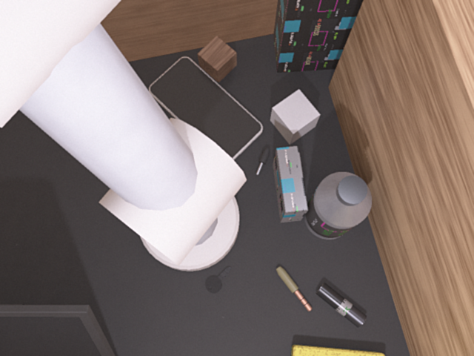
What is the distance between the block at column 294, row 116 and the box at column 289, row 184, measured point to point? No need to be exact.
Answer:
It comes to 0.10 m.
From this vantage point, how far off is the battery at column 341, row 305? No need to be exact.
Answer:
It's about 0.62 m away.
Could you estimate how far point column 157, row 47 is from the camera? No need to be exact.
Answer:
Its depth is about 1.24 m.
